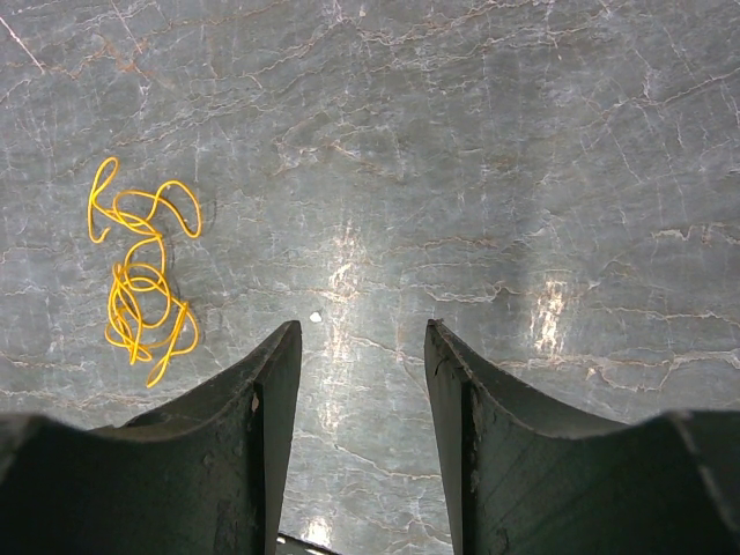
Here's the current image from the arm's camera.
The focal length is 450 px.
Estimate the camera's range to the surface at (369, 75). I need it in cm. Maybe 25.7 cm.
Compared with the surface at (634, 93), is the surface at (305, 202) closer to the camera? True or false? False
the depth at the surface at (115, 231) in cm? Somewhere near 31.9 cm.
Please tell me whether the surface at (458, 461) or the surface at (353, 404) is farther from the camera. The surface at (353, 404) is the more distant one.
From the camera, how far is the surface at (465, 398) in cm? 9.0 cm or so.
